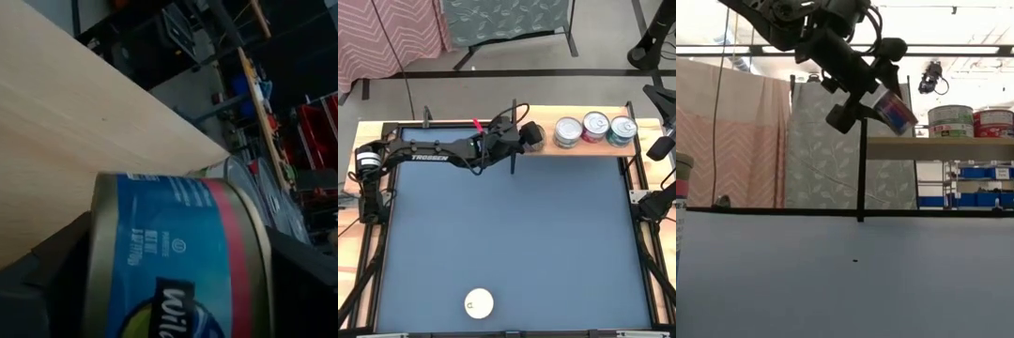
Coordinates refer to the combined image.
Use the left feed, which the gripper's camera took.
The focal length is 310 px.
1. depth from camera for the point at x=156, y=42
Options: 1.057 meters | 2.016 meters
2.016 meters
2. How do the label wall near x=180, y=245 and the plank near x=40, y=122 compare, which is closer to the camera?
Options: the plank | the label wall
the label wall
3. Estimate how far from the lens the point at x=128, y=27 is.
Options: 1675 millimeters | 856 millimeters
1675 millimeters
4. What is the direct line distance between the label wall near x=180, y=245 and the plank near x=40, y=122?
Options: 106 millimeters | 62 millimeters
106 millimeters
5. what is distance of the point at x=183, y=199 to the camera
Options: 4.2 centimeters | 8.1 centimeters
8.1 centimeters
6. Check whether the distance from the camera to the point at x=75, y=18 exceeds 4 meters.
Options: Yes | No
No
